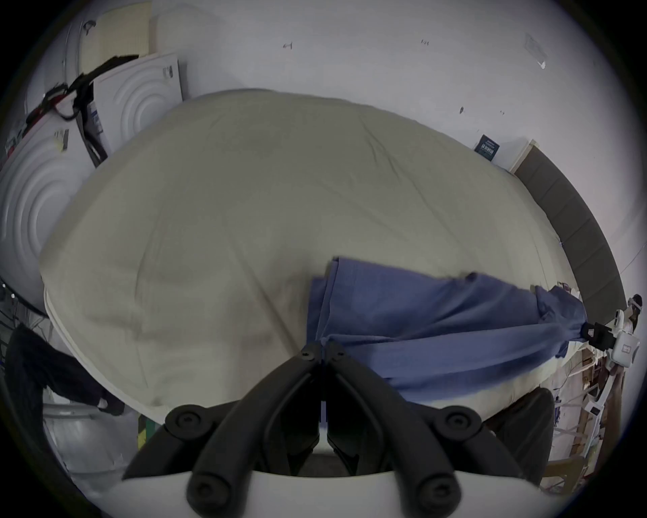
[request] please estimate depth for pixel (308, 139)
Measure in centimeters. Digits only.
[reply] 36.6
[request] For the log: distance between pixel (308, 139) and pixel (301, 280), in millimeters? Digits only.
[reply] 329
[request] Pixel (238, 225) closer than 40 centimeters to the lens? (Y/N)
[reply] Y.
